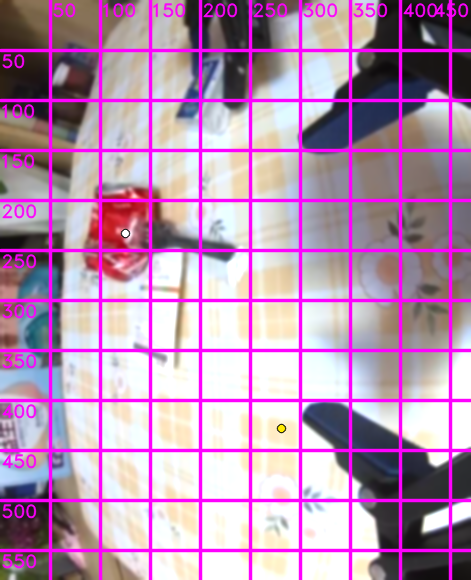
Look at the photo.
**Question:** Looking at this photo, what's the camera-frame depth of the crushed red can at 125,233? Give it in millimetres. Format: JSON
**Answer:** {"value_mm": 295}

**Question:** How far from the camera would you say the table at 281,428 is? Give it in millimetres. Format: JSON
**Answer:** {"value_mm": 199}

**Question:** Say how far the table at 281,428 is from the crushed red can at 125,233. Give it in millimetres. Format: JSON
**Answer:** {"value_mm": 233}

